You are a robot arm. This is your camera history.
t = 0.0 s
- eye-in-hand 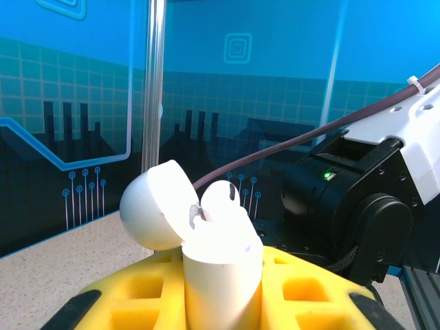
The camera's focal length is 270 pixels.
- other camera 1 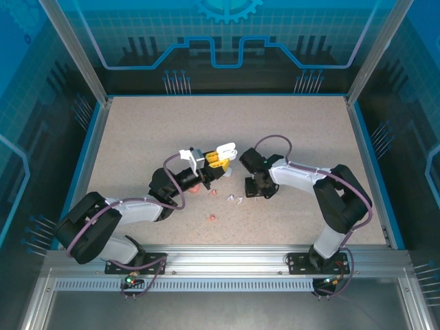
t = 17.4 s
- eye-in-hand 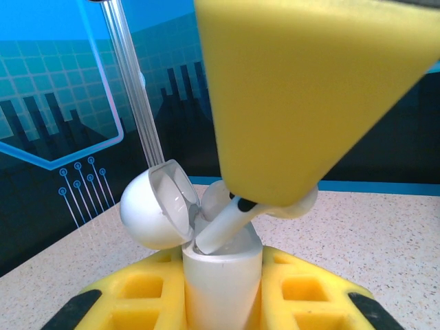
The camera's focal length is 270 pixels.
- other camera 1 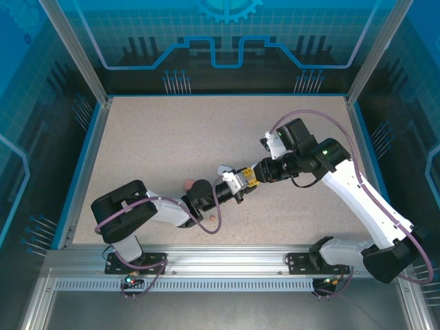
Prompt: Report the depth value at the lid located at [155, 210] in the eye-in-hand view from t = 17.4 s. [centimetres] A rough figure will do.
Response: 6 centimeters.

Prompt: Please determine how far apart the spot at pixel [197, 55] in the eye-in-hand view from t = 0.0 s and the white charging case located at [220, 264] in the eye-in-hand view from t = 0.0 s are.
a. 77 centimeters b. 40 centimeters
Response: a

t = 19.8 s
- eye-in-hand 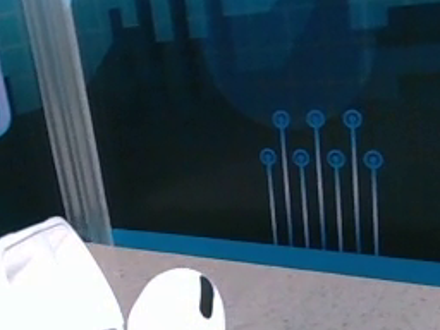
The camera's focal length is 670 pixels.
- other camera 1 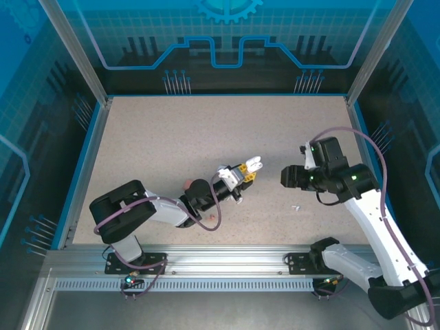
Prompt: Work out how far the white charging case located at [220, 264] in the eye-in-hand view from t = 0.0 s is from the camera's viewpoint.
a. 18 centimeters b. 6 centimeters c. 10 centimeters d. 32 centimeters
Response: b

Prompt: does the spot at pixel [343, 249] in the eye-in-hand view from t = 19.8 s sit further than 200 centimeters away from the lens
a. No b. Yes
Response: a

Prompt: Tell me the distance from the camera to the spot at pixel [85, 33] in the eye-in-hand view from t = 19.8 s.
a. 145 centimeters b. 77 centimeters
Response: b

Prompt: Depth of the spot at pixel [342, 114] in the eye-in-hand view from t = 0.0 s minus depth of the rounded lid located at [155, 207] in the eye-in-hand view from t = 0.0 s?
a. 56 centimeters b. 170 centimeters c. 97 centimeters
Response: a

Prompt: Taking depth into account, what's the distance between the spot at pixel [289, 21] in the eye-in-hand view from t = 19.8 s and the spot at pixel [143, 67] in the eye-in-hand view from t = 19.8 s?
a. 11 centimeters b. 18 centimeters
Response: b

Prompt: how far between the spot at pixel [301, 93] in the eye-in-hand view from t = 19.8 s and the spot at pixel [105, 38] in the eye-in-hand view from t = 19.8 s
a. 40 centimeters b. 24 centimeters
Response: b

